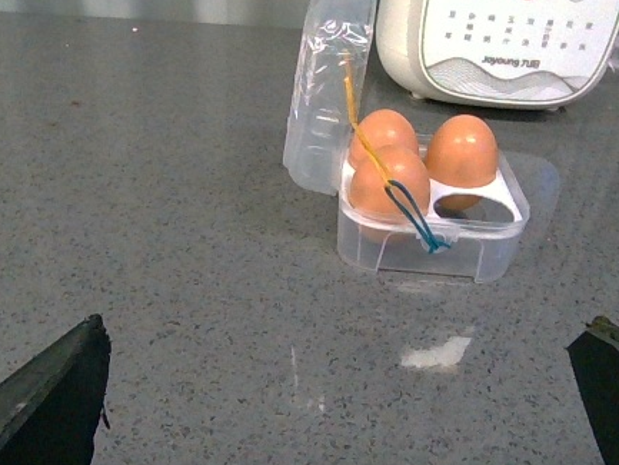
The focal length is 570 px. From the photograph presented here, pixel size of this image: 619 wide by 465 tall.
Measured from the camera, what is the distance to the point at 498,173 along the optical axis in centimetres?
33.4

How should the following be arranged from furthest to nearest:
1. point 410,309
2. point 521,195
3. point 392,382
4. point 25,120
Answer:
point 25,120 > point 521,195 > point 410,309 > point 392,382

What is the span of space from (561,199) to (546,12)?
0.509 ft

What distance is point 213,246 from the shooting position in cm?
31.6

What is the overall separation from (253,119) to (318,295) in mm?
227

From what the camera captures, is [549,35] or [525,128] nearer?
[549,35]

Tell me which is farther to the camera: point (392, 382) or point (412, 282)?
point (412, 282)

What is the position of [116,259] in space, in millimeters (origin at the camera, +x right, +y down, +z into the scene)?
(-103, 14, 300)

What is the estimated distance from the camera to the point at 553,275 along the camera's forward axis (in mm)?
316

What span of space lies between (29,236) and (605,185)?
0.384 metres

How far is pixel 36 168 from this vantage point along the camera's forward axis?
0.378 meters

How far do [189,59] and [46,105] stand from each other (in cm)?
17.5

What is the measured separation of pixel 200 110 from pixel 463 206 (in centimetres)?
25.7

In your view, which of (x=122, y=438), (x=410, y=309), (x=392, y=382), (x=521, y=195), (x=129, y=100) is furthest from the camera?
(x=129, y=100)

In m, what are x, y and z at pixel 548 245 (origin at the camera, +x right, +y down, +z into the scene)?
(0.141, 0.007, 0.341)

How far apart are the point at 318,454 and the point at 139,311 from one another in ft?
0.361

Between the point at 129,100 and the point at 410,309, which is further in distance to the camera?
the point at 129,100

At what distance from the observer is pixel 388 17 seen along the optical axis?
1.633ft

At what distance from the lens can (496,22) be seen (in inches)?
17.52

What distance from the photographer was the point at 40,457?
0.252 ft

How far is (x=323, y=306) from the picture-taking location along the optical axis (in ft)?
0.918

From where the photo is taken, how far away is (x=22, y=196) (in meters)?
0.347

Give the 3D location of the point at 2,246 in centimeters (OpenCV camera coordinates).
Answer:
(-16.7, 0.8, 30.4)
